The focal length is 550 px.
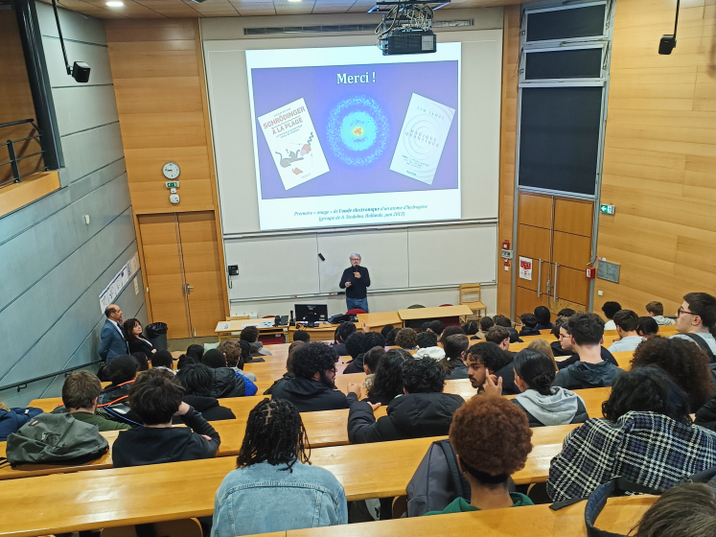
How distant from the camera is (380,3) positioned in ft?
20.2

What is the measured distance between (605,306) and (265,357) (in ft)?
13.3

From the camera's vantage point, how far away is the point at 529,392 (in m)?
2.93

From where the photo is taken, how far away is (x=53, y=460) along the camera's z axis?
270cm

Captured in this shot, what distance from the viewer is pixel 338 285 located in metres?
9.39

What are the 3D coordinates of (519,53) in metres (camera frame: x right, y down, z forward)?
(2.55, -3.41, 8.64)

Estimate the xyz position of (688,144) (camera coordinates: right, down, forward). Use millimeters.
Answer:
(4018, -1508, 6605)

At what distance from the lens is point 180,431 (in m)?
2.68

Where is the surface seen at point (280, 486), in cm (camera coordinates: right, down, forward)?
(-28, 77, 194)

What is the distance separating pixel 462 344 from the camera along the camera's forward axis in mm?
4645

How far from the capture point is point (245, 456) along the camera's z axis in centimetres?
201

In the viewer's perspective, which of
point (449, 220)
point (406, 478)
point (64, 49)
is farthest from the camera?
point (449, 220)

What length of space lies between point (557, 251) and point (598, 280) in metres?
0.81

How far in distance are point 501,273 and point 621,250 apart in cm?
231

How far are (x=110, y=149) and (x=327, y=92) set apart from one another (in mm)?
3390

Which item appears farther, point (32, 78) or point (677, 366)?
point (32, 78)

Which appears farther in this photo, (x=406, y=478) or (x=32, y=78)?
(x=32, y=78)

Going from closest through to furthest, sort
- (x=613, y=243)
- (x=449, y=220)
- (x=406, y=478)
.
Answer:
1. (x=406, y=478)
2. (x=613, y=243)
3. (x=449, y=220)

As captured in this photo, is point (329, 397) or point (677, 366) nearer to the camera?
point (677, 366)

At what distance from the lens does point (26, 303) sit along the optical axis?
196 inches

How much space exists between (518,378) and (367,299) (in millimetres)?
6412

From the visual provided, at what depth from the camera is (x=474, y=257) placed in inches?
376

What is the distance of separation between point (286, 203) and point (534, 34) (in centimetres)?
471
